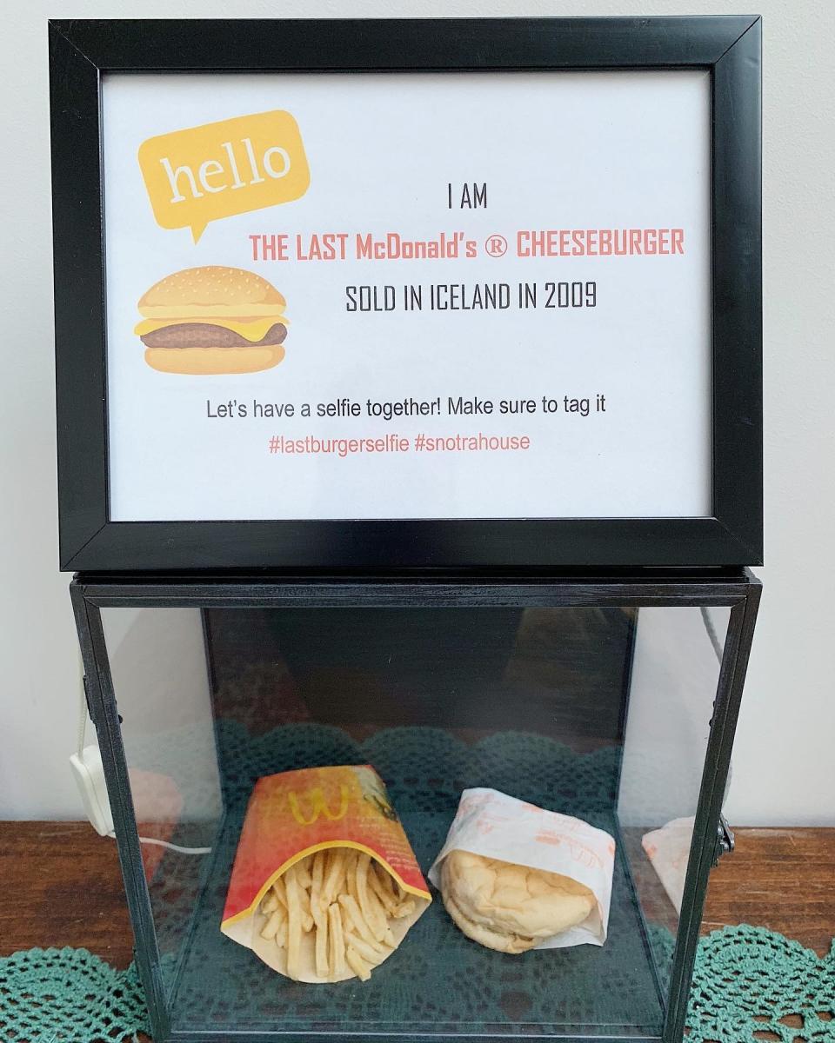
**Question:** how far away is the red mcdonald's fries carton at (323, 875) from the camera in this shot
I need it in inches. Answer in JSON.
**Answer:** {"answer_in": 26.8}

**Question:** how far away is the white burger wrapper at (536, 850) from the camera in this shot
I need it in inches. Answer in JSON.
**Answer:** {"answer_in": 26.7}

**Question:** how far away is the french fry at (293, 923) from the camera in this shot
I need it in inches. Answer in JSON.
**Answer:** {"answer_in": 26.5}

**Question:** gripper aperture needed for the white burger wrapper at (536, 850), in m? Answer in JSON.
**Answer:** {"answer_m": 0.095}

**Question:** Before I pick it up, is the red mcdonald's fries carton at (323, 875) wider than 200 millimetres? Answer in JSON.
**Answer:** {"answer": false}

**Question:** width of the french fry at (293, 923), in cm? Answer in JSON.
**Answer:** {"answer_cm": 0.7}

